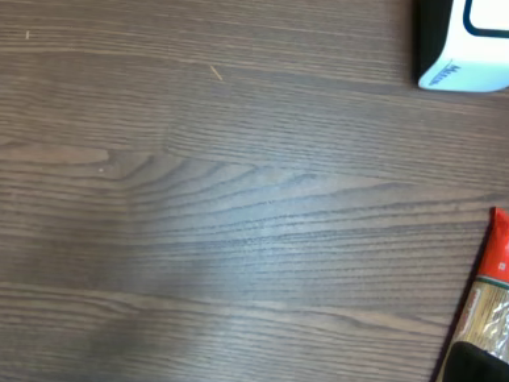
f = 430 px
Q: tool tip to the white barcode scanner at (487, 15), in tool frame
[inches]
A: 8.8 in right / 2.6 in up / 12.3 in forward
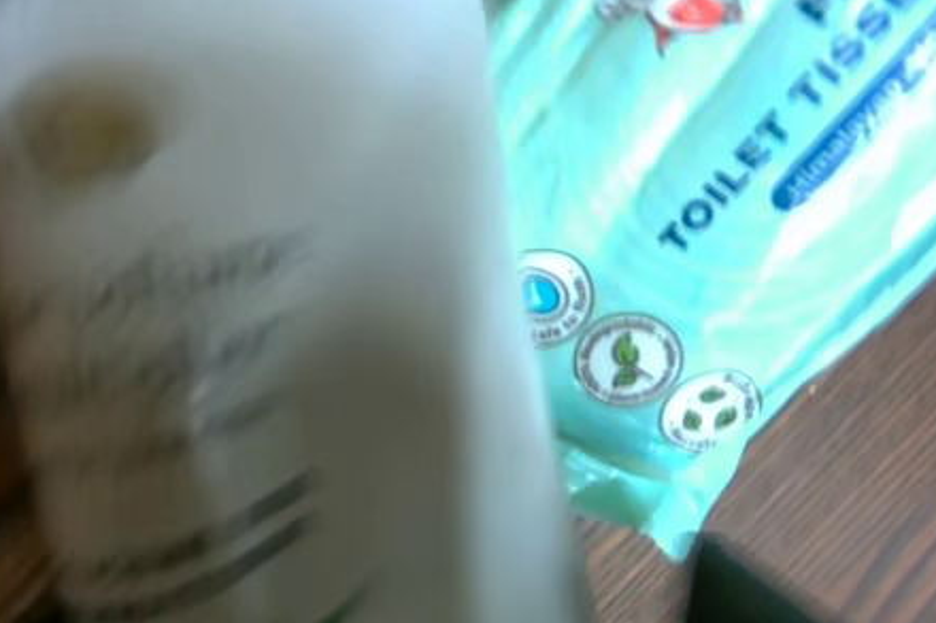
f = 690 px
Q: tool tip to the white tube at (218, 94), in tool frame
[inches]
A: 0.9 in left / 2.4 in up / 0.6 in forward
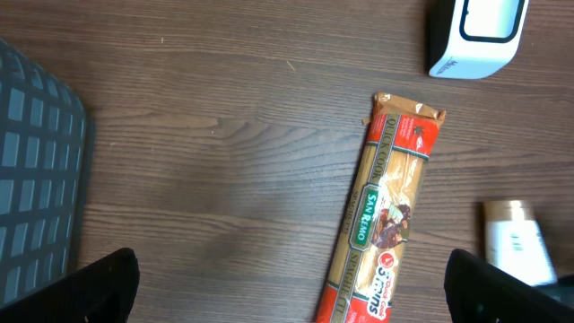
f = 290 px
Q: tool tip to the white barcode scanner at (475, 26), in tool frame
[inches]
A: 8.8 in right / 2.6 in up / 12.3 in forward
